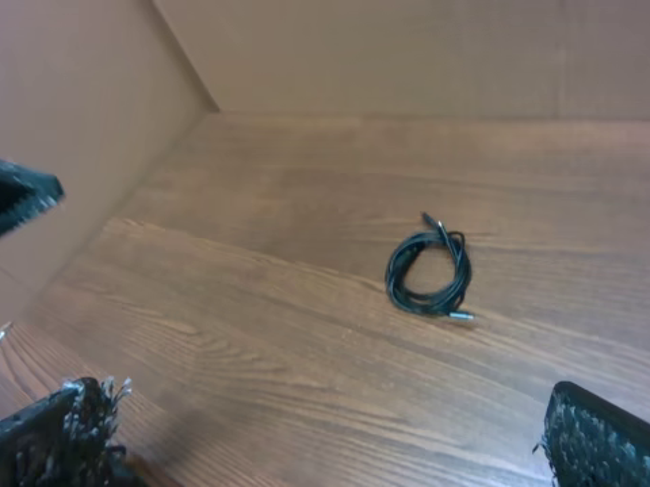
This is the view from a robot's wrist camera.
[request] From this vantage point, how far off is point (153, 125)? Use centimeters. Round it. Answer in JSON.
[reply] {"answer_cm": 109}
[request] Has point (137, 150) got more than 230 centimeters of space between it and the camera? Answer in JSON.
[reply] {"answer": false}
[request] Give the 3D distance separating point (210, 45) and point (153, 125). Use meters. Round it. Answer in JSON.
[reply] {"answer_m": 0.25}
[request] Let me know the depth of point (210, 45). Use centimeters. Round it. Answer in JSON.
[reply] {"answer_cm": 98}
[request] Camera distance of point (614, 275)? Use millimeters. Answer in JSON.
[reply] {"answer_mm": 514}
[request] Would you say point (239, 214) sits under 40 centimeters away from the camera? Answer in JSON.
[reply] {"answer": false}
